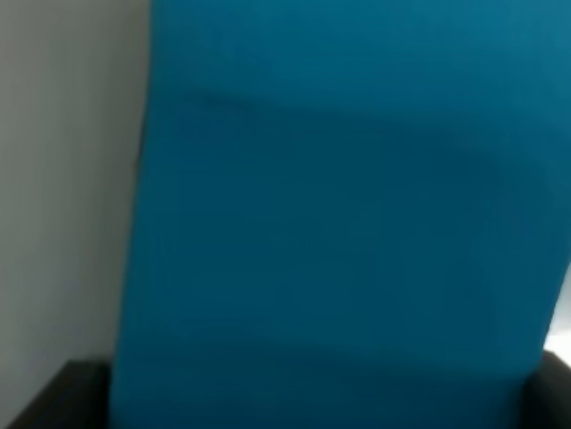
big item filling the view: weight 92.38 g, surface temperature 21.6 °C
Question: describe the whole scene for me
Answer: a plain teal-blue surface fills most of the view, with a darker band across its middle and lower part. there's a blurry grey area on the left and a small bright patch at the right edge.

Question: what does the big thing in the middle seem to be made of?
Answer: something smooth and matte, maybe cloth or plastic

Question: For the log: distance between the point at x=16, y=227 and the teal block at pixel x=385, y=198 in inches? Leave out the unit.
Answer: 1.8

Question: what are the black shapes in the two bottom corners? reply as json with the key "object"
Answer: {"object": "gripper fingers"}

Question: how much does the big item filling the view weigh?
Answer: it weighs 92.38 g.

